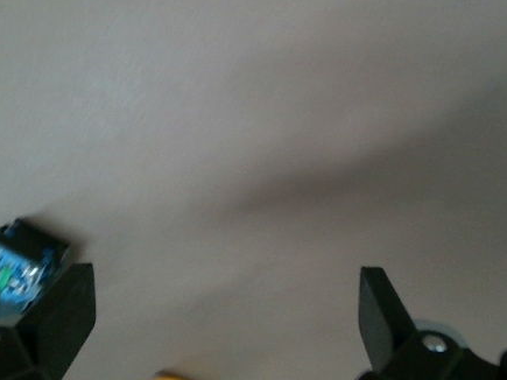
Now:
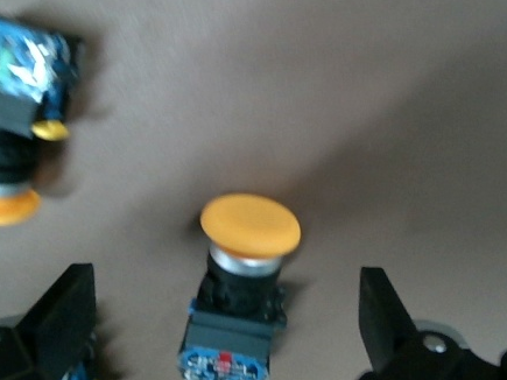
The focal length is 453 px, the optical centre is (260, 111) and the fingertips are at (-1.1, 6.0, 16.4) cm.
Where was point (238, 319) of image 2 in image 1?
out of view
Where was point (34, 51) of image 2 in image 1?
[26, 274]
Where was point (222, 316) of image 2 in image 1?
out of view
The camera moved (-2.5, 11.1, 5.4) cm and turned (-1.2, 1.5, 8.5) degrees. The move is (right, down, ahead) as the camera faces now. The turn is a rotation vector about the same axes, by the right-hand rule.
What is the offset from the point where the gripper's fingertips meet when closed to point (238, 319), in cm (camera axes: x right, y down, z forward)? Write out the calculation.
Match in image 1: out of view, so can't triangulate
Estimated depth ≈ 17.5 cm
Right of the camera = (x - centre x) * depth / focal length = (238 - 260) * 17.5 / 453 = -0.8 cm
Down from the camera = (y - centre y) * depth / focal length = (319 - 111) * 17.5 / 453 = 8.0 cm
Offset = (right, down, depth) - fingertips = (-0.8, 8.0, 17.5) - (-1.1, 6.0, 16.4) = (0.3, 2.0, 1.1) cm
Between the fingers? no
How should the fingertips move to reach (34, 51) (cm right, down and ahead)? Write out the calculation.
Match in image 1: (26, 274)
Lens distortion: small
With the camera's turn undone = (26, 274) rotated by (1.2, -1.5, -8.5) degrees = (39, 299)
Parallax in y = 299 - 51 = 248 px
Pixels from centre = 299 - 111 = 188 px
Depth = (focal length * move down - pixels from centre * move ahead) / parallax = (453 * 11.1 - 188 * 5.4) / 248 = (5028.3 - 1015.2) / 248 = 4013.1 / 248 = 16.2 cm
Right of the camera = (x - centre x) * depth / focal length = (34 - 260) * 16.2 / 453 = -8.1 cm
Down from the camera = (y - centre y) * depth / focal length = (51 - 111) * 16.2 / 453 = -2.1 cm
Offset = (right, down, depth) - fingertips = (-8.1, -2.1, 16.2) - (-1.1, 6.0, 16.4) = (-7.0, -8.1, -0.2) cm
Between the fingers? no
